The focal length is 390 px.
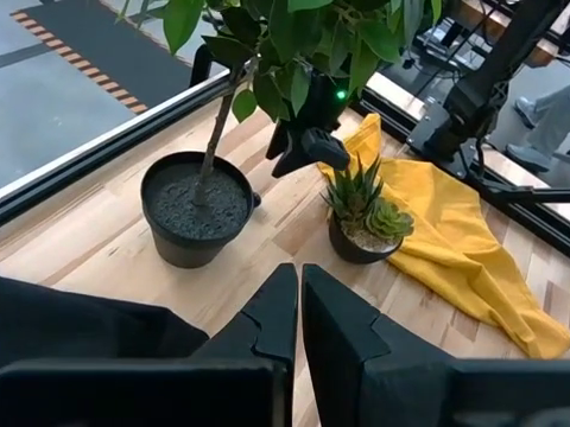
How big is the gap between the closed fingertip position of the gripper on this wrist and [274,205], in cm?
45.7

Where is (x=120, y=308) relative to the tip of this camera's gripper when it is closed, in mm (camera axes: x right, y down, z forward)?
(-171, 76, 268)

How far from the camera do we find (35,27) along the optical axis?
1.867 m

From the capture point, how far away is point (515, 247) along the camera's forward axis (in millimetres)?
691

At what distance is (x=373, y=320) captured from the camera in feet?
0.237

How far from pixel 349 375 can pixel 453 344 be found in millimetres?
529

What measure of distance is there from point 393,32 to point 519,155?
2653 millimetres

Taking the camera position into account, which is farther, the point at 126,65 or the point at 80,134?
the point at 126,65

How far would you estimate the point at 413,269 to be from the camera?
56.4 centimetres

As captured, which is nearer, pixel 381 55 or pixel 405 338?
pixel 405 338

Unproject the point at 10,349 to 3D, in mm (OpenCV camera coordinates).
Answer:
(-252, 125, 338)

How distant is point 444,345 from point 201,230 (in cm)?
36.1

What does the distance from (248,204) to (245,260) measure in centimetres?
9.2

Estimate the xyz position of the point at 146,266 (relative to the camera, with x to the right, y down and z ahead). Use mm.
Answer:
(-163, 62, 446)

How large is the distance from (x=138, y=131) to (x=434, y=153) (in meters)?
0.534

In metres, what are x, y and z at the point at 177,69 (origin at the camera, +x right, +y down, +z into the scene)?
(-0.571, -0.765, 2.017)

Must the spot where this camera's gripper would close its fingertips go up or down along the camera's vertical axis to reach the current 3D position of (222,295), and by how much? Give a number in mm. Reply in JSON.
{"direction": "down", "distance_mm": 79}

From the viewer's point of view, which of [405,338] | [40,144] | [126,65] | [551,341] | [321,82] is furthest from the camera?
[126,65]

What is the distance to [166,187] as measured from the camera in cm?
42.0

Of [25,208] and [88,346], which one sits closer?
[88,346]

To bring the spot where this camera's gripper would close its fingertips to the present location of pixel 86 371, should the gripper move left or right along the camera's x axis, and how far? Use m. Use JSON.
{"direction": "left", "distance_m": 0.024}

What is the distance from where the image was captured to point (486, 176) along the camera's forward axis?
30.35 inches

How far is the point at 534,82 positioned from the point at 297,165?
305.0 centimetres

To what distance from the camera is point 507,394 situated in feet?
0.121

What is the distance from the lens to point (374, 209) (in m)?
0.514

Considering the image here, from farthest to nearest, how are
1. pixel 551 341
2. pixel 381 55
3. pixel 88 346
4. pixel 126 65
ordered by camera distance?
1. pixel 126 65
2. pixel 551 341
3. pixel 88 346
4. pixel 381 55

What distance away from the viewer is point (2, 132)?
4.752ft
